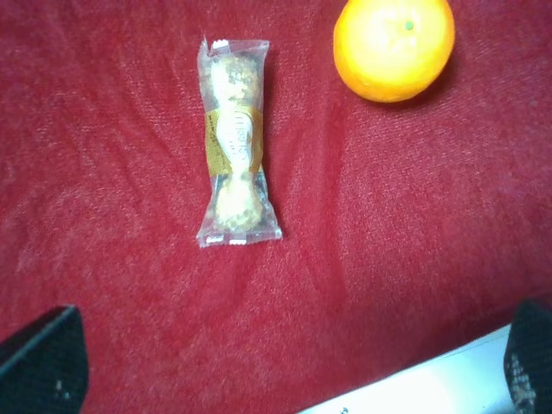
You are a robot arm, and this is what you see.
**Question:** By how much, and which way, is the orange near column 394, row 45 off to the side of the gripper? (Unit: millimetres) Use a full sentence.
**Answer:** Lining my fingers up with the orange near column 394, row 45 takes a sideways move of 65 millimetres right.

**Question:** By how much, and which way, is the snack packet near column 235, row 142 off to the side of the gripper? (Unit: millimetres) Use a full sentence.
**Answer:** Lining my fingers up with the snack packet near column 235, row 142 takes a sideways move of 31 millimetres left.

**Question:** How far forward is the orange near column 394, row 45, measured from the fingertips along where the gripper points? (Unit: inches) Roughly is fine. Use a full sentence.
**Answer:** The axial distance from the jaws to the orange near column 394, row 45 is 9 inches.

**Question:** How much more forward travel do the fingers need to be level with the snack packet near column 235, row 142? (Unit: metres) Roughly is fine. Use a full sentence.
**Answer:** The axial distance from the jaws to the snack packet near column 235, row 142 is 0.22 metres.

